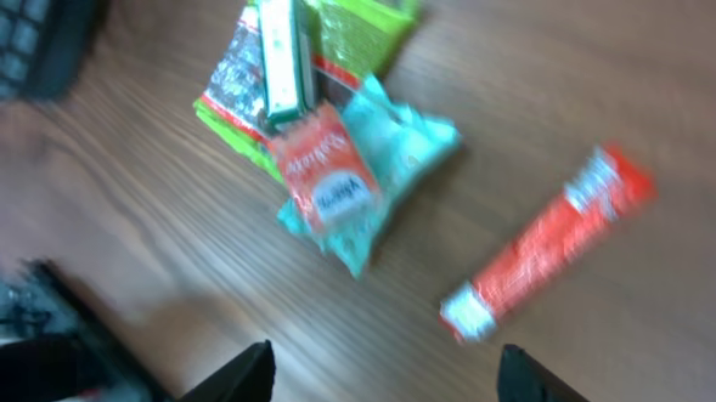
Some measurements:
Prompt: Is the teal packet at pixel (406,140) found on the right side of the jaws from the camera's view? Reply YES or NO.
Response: YES

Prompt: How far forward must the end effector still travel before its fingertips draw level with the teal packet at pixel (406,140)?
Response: 0.188 m

